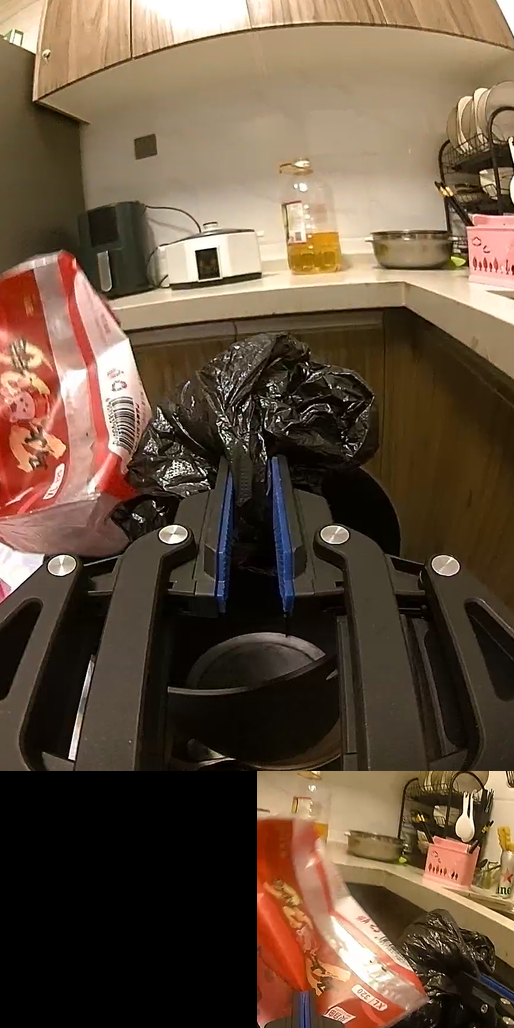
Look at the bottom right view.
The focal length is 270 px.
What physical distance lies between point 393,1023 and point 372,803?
130.7 centimetres

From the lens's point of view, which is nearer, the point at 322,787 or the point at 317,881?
the point at 317,881

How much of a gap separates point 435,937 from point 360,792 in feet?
4.029

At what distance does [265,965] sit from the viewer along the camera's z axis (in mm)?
127

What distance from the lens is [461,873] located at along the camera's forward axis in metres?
0.768

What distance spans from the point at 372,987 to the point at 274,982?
0.172 feet

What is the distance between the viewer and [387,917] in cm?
78.4

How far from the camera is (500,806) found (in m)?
1.077

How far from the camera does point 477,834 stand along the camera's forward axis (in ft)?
3.615

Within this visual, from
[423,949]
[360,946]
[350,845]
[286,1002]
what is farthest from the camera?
[350,845]

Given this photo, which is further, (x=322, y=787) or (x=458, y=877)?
(x=322, y=787)

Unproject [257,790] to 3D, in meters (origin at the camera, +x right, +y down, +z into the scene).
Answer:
(-0.538, -0.510, 1.042)

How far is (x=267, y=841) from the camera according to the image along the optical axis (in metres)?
0.146

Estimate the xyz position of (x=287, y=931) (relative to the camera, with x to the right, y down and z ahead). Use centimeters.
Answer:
(-5.1, 1.7, 13.3)

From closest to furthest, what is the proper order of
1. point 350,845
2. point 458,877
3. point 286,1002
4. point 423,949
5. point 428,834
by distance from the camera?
point 286,1002
point 423,949
point 458,877
point 428,834
point 350,845

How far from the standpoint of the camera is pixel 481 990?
157 mm

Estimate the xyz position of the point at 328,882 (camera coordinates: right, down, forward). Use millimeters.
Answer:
(-36, -11, 168)

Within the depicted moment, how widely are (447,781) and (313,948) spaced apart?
1.108m

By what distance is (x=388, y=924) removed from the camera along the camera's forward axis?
770mm

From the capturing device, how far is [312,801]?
0.975 meters

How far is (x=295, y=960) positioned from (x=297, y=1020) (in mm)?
39

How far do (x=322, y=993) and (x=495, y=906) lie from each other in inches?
31.67

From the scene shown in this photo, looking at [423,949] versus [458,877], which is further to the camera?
[458,877]
